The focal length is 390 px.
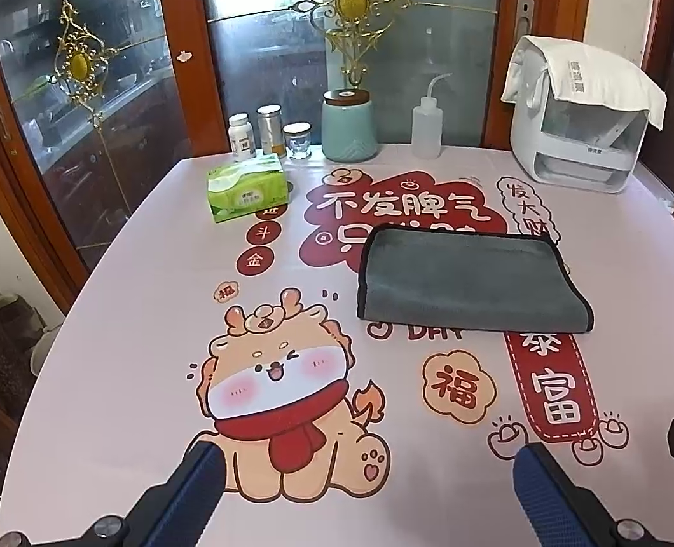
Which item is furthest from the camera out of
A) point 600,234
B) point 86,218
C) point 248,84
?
point 86,218

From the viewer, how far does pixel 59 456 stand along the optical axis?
0.35 meters

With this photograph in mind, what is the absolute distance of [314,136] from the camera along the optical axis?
845mm

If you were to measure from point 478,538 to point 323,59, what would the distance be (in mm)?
870

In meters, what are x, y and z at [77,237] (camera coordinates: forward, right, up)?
(1.156, -0.908, 0.167)

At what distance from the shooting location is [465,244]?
1.798 feet

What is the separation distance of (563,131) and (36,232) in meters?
1.51

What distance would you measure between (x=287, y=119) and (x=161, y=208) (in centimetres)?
35.0

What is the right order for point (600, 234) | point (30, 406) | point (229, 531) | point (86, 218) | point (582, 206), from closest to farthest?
point (229, 531), point (30, 406), point (600, 234), point (582, 206), point (86, 218)

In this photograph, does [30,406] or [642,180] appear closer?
[30,406]

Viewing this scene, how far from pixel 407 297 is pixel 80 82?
1.00 metres

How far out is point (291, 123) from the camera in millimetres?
865

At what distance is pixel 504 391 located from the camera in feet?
1.24

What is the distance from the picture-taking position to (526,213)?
0.62m

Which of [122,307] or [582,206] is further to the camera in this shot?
[582,206]

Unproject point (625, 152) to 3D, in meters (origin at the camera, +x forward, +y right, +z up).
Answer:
(0.607, 0.567, 0.275)

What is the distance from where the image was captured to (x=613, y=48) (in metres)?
0.60

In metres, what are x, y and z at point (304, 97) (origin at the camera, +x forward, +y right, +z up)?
(0.824, -0.076, 0.402)

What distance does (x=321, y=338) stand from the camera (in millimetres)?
451

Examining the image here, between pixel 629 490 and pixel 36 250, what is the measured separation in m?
1.60

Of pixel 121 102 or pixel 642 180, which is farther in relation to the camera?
pixel 642 180

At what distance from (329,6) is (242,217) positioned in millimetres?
479

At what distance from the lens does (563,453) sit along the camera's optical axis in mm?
316
